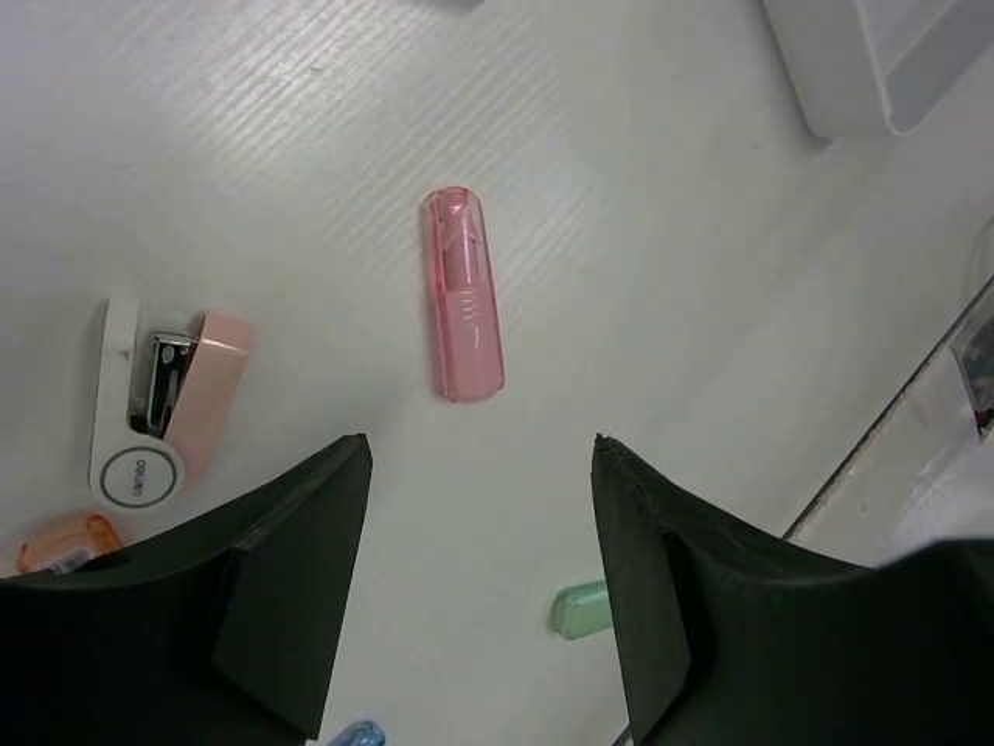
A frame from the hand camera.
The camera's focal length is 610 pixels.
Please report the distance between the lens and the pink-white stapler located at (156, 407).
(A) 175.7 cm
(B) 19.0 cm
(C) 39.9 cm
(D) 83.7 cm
B
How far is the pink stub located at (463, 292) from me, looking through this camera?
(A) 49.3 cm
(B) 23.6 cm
B
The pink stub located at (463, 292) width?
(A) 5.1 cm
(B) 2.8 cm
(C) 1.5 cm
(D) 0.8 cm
B
